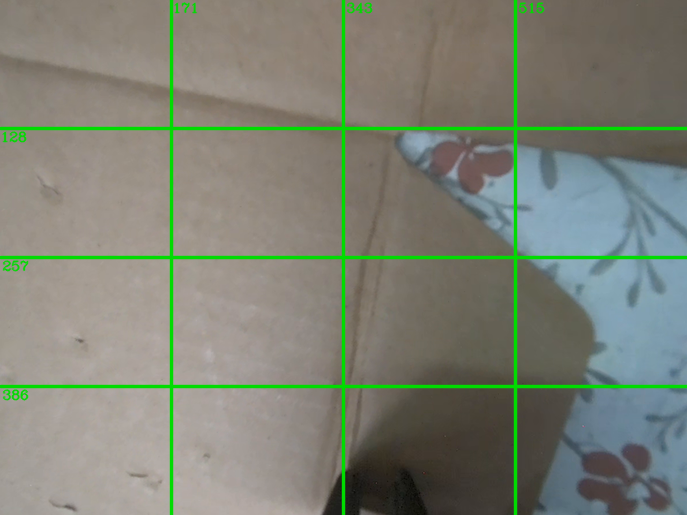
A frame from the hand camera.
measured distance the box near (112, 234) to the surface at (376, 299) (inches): 2.5
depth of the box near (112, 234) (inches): 3.8
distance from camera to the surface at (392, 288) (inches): 3.3
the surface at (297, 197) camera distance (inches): 3.4
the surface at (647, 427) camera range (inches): 3.0
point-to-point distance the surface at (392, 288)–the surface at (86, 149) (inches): 3.0
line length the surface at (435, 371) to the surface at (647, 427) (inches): 1.8
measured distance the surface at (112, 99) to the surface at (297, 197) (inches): 1.8
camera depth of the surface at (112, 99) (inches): 3.5
